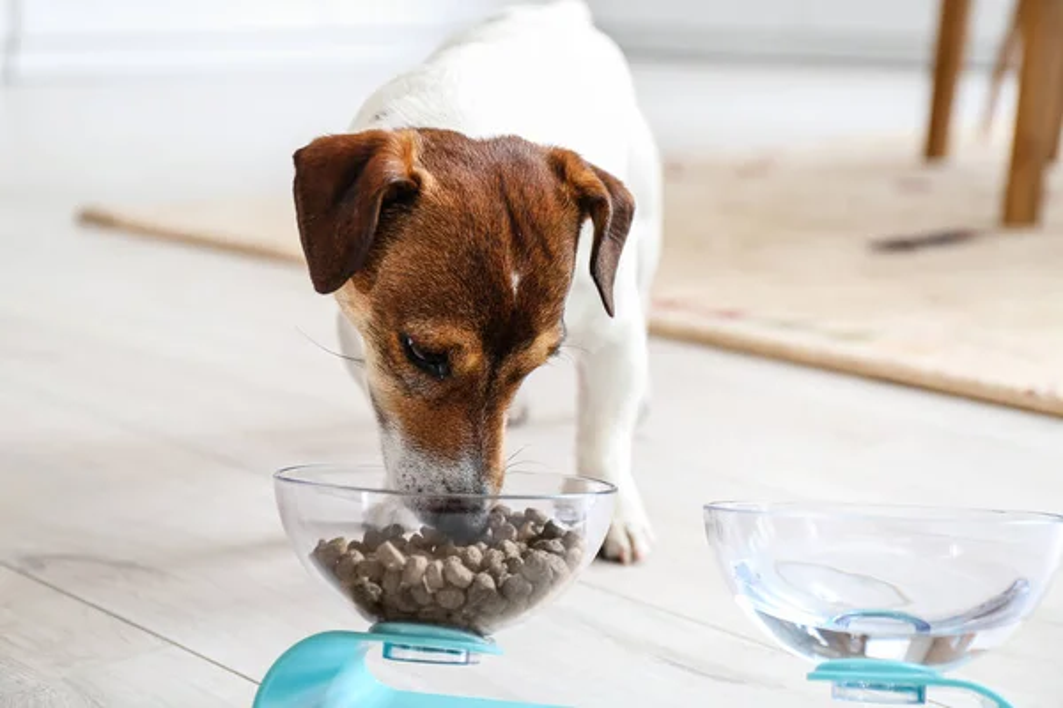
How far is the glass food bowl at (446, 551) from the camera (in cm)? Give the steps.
Endpoints: (280, 521), (607, 534)
Physical size ≈ 13.2 cm
Apparent size = sqrt((607 - 280)^2 + (534 - 521)^2) = 327 px
Focal length ≈ 2580 px
Distance = focal length * physical size / apparent size = 2580 * 13.2 / 327 = 104.1 cm
